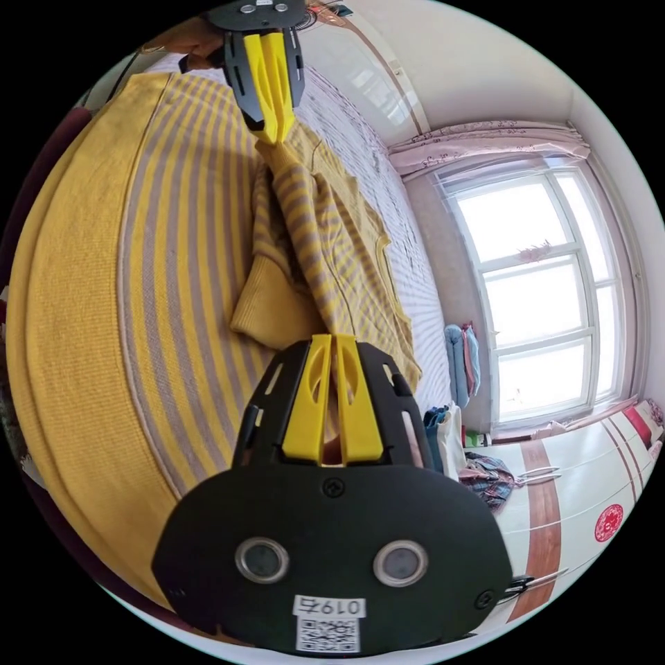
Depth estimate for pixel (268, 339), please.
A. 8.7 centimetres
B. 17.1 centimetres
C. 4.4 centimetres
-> B.
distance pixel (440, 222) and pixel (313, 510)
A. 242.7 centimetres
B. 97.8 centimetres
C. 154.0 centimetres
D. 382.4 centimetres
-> A.
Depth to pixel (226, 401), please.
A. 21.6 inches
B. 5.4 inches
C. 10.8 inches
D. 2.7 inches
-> B.
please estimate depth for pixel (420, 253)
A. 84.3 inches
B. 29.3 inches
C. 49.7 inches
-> C.
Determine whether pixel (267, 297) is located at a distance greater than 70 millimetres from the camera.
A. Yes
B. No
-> A.
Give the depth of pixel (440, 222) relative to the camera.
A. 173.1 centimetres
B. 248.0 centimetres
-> A.
